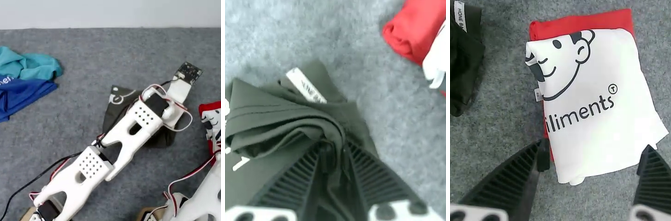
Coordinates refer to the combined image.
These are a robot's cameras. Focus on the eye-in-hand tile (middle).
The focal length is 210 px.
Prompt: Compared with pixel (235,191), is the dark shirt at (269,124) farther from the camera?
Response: no

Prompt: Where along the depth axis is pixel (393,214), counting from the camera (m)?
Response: 0.071 metres

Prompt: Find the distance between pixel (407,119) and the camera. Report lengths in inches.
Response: 6.9 inches

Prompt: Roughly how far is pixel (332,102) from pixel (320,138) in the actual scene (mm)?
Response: 31 millimetres

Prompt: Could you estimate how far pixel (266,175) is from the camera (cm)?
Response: 14.5 centimetres

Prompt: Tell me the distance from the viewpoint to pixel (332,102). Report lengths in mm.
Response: 148 millimetres

